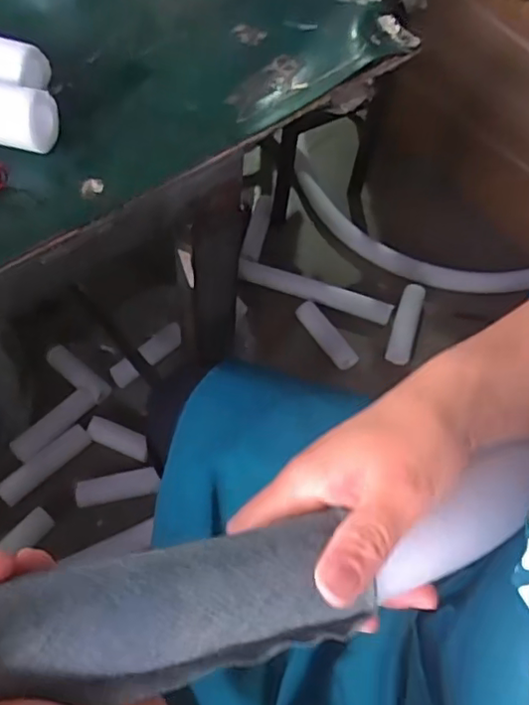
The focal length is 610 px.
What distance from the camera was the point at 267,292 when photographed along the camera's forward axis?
1293 millimetres

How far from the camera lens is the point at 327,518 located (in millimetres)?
267

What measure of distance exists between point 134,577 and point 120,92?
1.447 ft

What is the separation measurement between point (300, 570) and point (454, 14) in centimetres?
131.7

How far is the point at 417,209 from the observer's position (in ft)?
4.758

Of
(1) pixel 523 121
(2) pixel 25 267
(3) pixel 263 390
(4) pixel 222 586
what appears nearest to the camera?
(4) pixel 222 586

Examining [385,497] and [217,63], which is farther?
[217,63]

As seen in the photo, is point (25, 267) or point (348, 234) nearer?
point (25, 267)

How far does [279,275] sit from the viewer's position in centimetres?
130.1

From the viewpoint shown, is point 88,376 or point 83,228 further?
point 88,376

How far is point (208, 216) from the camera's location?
1.789ft

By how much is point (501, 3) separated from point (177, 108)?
0.970 m

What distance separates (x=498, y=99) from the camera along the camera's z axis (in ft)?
4.184

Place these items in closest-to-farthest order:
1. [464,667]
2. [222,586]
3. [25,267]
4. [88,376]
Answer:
[222,586], [464,667], [25,267], [88,376]

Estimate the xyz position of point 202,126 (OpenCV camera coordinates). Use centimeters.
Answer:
(-5.4, -18.5, 49.9)

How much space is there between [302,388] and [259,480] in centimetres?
9.5

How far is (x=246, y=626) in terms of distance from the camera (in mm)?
233

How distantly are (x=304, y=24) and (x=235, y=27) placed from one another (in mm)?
67

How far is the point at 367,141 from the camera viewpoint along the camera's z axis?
147.8 cm

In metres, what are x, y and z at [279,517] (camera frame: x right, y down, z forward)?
(0.006, 0.075, 0.274)

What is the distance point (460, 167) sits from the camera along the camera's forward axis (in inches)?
54.52

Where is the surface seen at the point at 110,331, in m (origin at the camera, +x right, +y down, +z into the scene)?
(-0.286, -0.037, 1.092)

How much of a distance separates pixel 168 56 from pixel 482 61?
93.1cm
